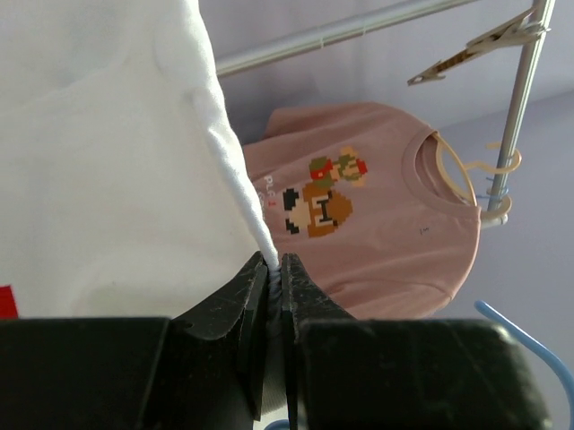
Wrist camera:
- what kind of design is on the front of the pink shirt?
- a pixel-art style graphic
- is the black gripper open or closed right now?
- closed, pinching white fabric
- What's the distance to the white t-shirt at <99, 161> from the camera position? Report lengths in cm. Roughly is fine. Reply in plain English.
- I'd say 18 cm.
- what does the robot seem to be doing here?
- it seems to be handling laundry, gripping a white piece of fabric near a clothes rack.
